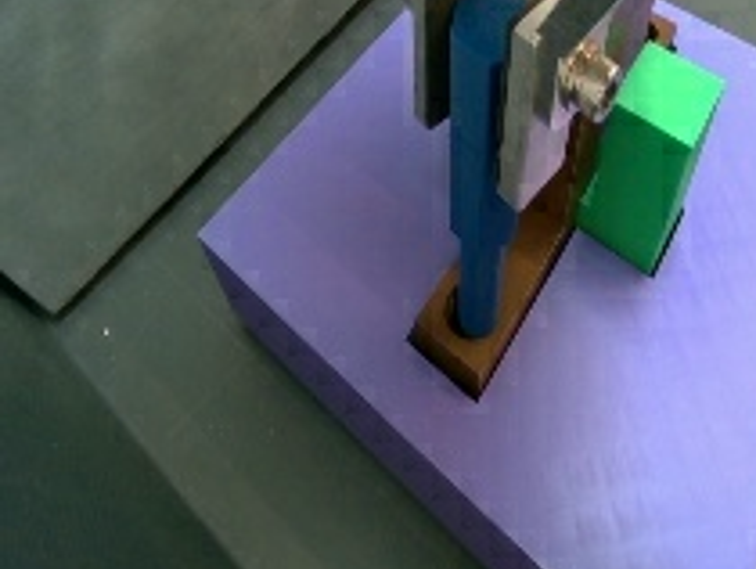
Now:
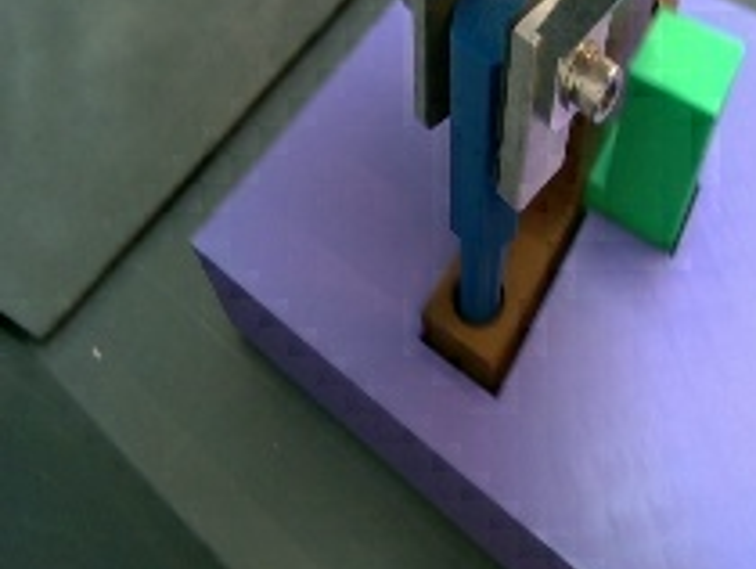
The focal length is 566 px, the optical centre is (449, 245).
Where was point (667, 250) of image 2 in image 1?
[648, 271]
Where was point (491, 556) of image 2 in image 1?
[469, 551]
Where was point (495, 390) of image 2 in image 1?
[477, 397]
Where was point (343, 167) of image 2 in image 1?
[344, 172]
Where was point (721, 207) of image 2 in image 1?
[704, 233]
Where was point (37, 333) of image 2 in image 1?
[52, 309]
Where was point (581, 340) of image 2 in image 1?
[560, 353]
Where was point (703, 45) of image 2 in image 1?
[686, 80]
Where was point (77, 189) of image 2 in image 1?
[93, 175]
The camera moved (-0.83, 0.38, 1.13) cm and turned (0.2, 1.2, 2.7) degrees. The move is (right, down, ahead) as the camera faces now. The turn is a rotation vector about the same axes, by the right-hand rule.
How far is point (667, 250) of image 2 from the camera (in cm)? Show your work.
Same point in image 1: (648, 271)
Lens distortion: small
Corrected for the turn = (648, 271) rotated by (-0.2, -1.2, -2.7) degrees = (636, 264)
Parallax in x = 636 − 667 = -31 px
Pixels from centre = 636 − 449 = 187 px
Depth = (focal length × move right − pixels from centre × move ahead) ÷ parallax = (566 × (-0.83) − 187 × 1.13) ÷ (-31) = (-469.78 − 211.31) ÷ (-31) = -681.09 ÷ (-31) = 22.0 cm
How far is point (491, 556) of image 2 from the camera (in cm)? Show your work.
Same point in image 1: (469, 551)
Lens distortion: small, but non-square pixels can throw off triangulation
Depth ≈ 22.1 cm
